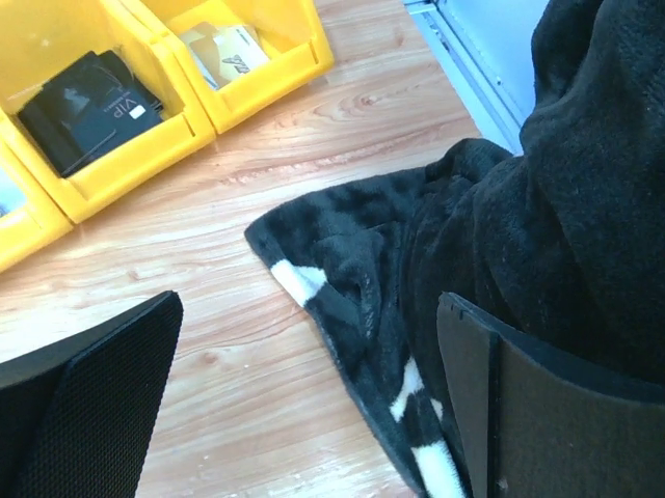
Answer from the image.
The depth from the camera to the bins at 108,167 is 30.5 cm.
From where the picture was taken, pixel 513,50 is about 38.3 cm away.
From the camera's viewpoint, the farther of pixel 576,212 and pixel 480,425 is pixel 576,212.
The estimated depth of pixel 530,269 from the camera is 15.9 cm.
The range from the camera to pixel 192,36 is 41.5 cm.
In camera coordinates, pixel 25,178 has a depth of 27.9 cm.
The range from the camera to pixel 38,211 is 28.6 cm.
